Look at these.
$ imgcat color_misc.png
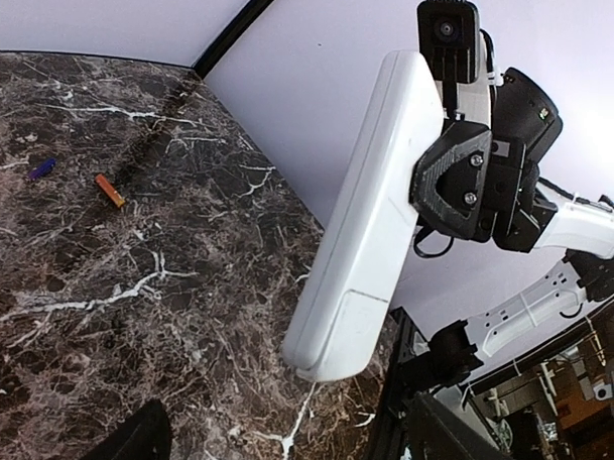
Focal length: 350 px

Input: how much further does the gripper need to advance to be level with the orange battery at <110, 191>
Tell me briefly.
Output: Close to 26.0 centimetres.
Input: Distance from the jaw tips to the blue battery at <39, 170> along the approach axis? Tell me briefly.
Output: 21.2 centimetres or so.
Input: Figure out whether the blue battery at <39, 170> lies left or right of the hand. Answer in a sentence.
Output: That's left.
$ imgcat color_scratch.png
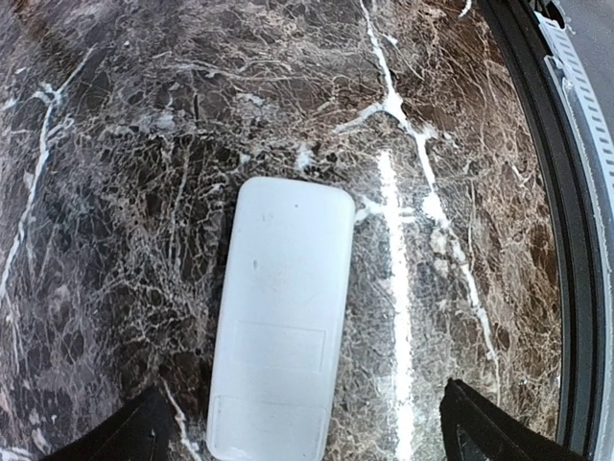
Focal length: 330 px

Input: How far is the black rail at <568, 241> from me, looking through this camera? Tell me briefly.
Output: Looks like 17.8 centimetres.
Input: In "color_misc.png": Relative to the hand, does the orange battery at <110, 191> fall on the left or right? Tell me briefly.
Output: The orange battery at <110, 191>? left.
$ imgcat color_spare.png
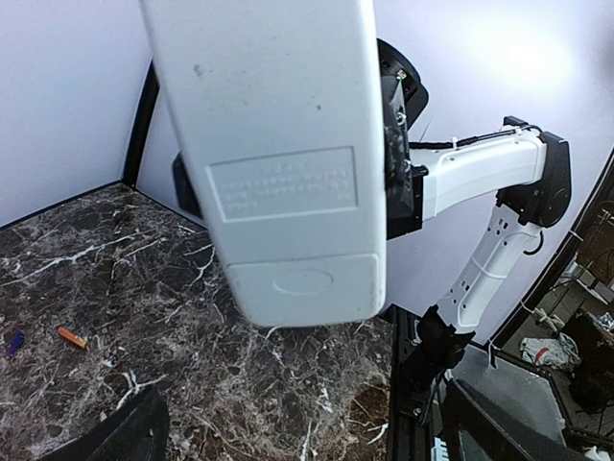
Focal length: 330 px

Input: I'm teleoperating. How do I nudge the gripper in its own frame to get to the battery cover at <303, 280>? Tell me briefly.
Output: About 0.1 centimetres left, 3.2 centimetres up and 2.5 centimetres forward.
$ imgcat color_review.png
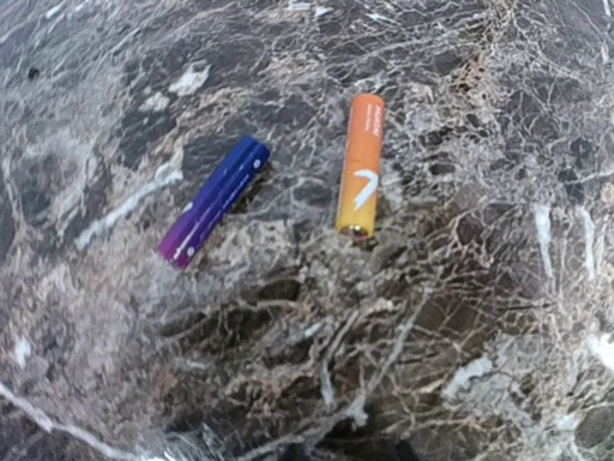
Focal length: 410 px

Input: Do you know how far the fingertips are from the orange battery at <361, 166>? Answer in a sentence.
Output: The fingertips are 7.7 centimetres from the orange battery at <361, 166>.
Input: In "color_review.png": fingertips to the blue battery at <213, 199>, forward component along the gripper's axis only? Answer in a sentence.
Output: The blue battery at <213, 199> is 4.2 centimetres ahead.
